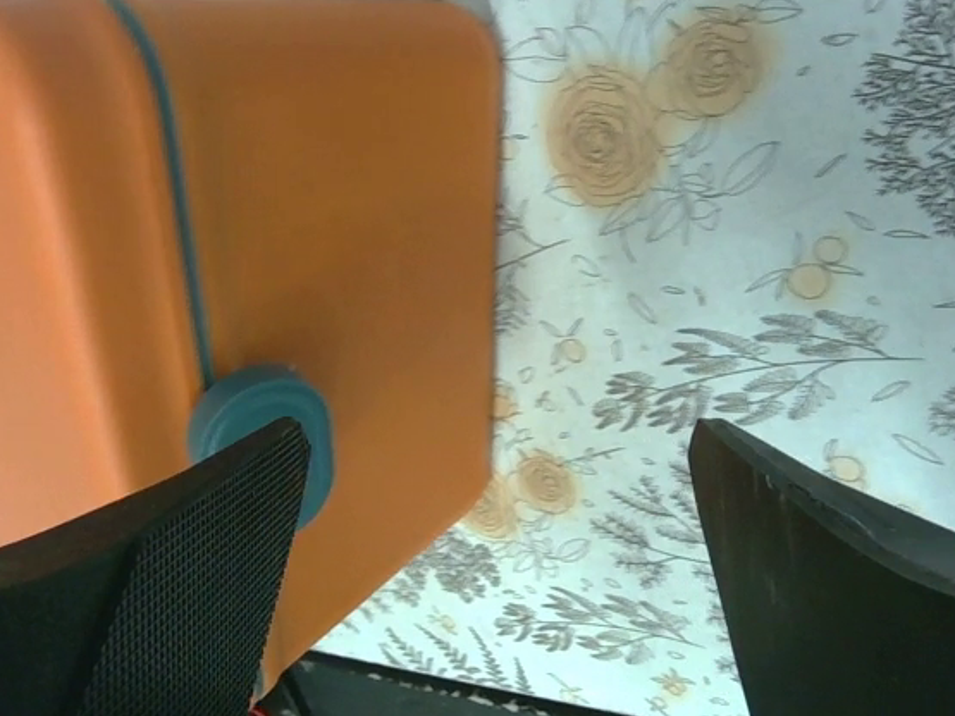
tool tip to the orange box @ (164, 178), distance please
Something like 8.7 centimeters.

